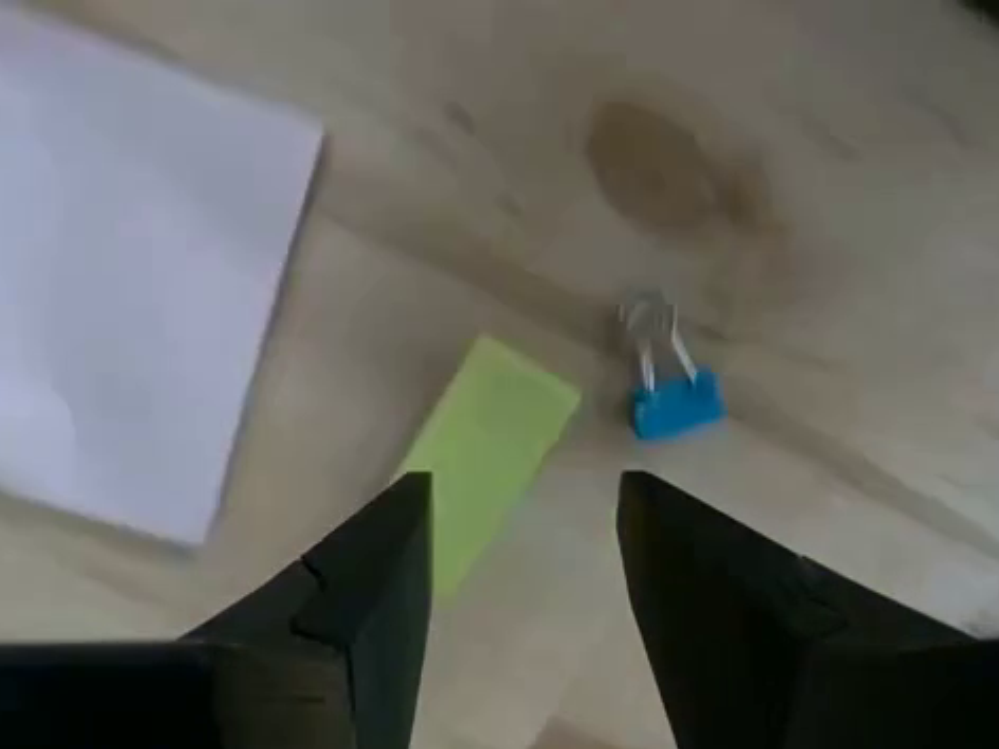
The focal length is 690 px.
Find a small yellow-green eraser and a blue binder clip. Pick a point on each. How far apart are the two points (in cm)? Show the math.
Small yellow-green eraser: at (496, 422), depth ≈ 12.3 cm
Blue binder clip: at (676, 403), depth ≈ 12.1 cm
Offset across the image ≈ 3.2 cm
Depth offset = 12.3 - 12.1 = 0.2 cm
Distance = √(offset across the image² + depth offset²) = √(3.2² + 0.2²) = 3.2 cm
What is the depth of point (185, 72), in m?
0.109
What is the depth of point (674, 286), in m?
0.118
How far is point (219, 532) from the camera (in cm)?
12.7
